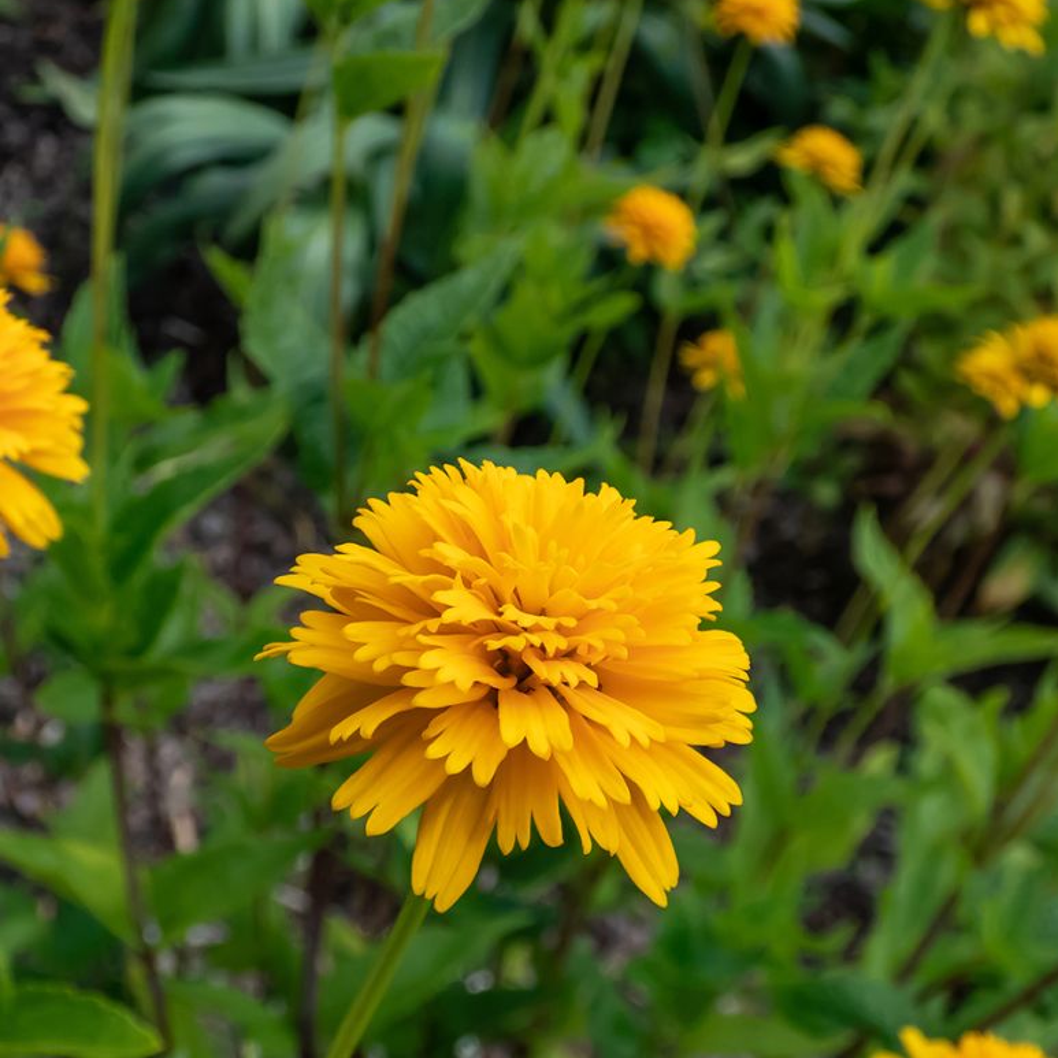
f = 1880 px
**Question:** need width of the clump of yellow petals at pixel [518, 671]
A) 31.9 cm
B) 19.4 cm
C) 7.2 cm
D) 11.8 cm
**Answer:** C

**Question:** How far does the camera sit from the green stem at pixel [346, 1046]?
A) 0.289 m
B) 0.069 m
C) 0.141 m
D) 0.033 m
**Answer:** A

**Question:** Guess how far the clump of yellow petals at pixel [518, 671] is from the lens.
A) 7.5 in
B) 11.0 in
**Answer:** B

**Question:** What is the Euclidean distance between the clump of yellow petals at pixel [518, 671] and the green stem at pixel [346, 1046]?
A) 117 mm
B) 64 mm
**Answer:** B

